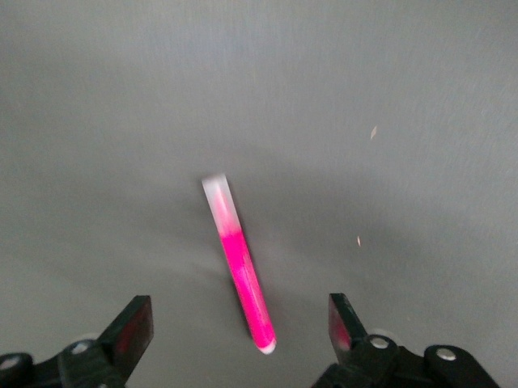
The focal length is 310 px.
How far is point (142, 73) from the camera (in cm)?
18.8
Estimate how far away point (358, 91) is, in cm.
18.6
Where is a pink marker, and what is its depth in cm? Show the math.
Position in the image: (216, 187)
Opposite edges: (230, 268), (251, 261)
Apparent size = √((251 - 230)² + (268 - 261)²) = 22 px
Actual size ≈ 1.5 cm
Depth = focal length · actual size / apparent size = 310 · 1.5 / 22 = 21.1 cm
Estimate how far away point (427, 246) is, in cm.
21.2
